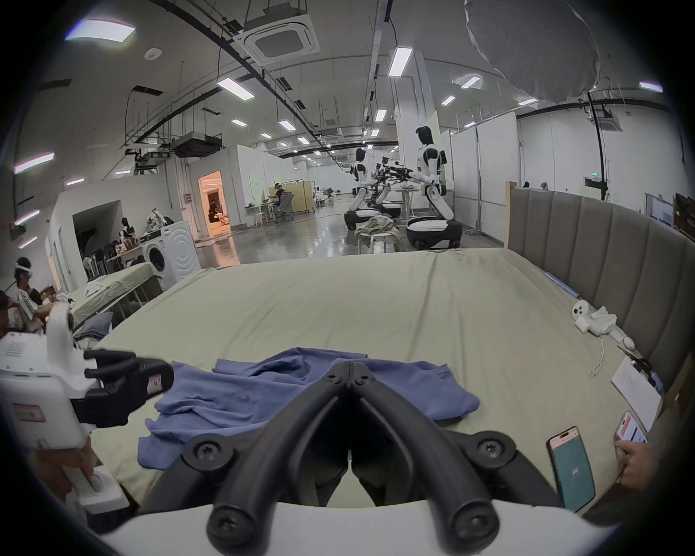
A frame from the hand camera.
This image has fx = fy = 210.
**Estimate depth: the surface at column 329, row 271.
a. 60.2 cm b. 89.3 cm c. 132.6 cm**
b

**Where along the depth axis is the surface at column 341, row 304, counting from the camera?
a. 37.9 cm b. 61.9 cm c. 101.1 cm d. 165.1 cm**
b

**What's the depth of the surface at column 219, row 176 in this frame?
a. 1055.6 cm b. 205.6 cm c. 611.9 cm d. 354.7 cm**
c

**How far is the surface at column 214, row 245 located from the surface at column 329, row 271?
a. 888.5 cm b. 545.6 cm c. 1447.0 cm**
b

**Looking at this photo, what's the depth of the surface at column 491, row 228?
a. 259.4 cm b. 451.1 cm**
a

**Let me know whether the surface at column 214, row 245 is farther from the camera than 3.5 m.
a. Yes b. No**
a

